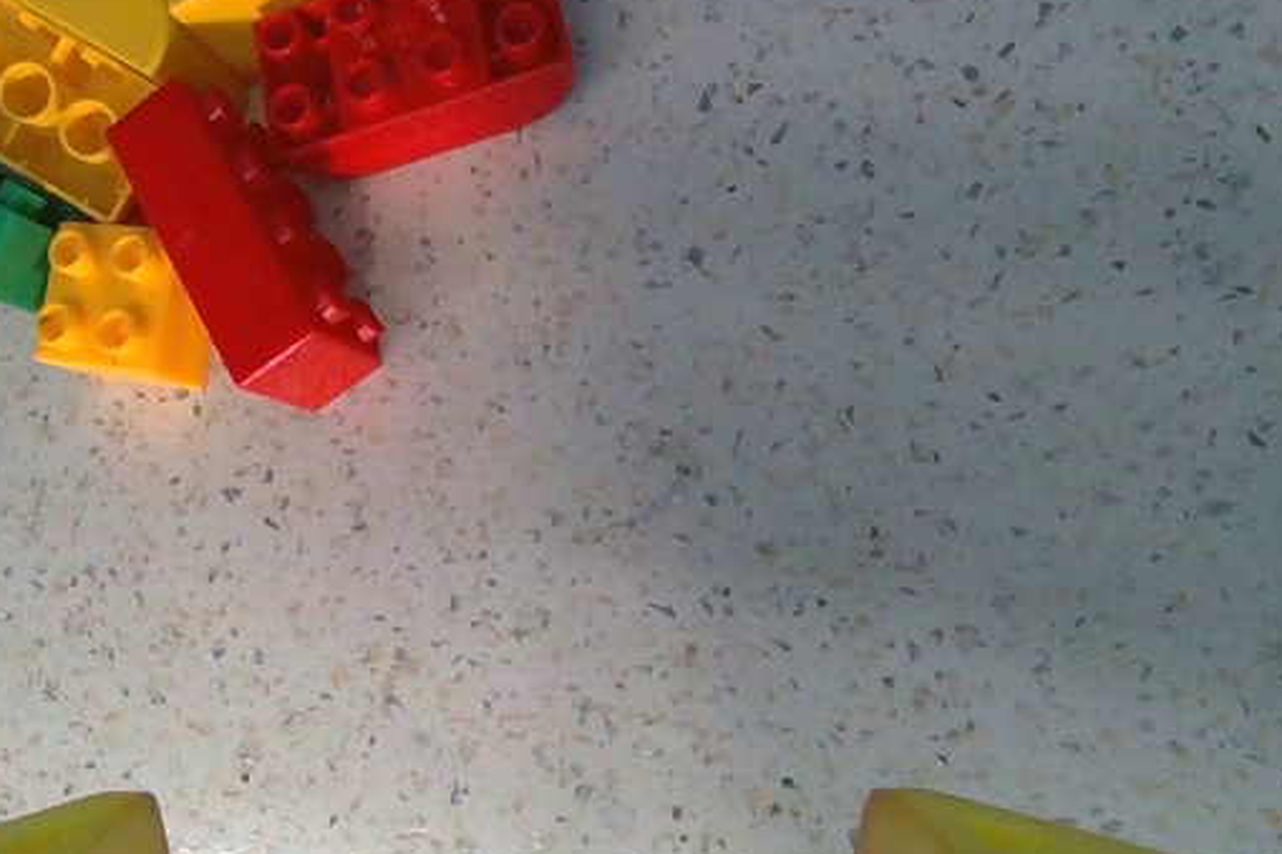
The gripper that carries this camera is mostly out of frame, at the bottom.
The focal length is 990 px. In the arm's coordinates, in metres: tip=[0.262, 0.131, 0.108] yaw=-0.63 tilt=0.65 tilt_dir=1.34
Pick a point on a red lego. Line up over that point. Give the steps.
Red lego: pixel (421, 61)
Going straight down, the gripper lands at: (656, 724)
Error right in the picture ~ -0.037 m
Error up in the picture ~ 0.125 m
Picture right, in the arm's axes = (cos(yaw), sin(yaw)) = (cos(-0.63), sin(-0.63)) = (0.808, -0.589)
Picture up, in the arm's axes = (-sin(yaw), cos(yaw)) = (0.589, 0.808)
Move = error right * picture right + error up * picture up = -0.037 * (0.808, -0.589) + 0.125 * (0.589, 0.808) = (0.044, 0.123) m
Goal = tip + move = (0.262, 0.131) + (0.044, 0.123) = (0.306, 0.254) m
Distance to move = sqrt(0.044**2 + 0.123**2) = 0.131 m
Lined up to begin with (within 0.02 m)? 0.131 >= 0.02, so no
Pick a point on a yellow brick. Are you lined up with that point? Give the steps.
Yellow brick: pixel (119, 316)
Going straight down, the gripper lands at: (656, 724)
Error right in the picture ~ -0.105 m
Error up in the picture ~ 0.083 m
Picture right, in the arm's axes = (cos(yaw), sin(yaw)) = (cos(-0.63), sin(-0.63)) = (0.808, -0.589)
Picture up, in the arm's axes = (-sin(yaw), cos(yaw)) = (0.589, 0.808)
Move = error right * picture right + error up * picture up = -0.105 * (0.808, -0.589) + 0.083 * (0.589, 0.808) = (-0.036, 0.129) m
Goal = tip + move = (0.262, 0.131) + (-0.036, 0.129) = (0.226, 0.260) m
Distance to move = sqrt((-0.036)**2 + 0.129**2) = 0.134 m
Lined up (within 0.02 m)? 0.134 >= 0.02, so no
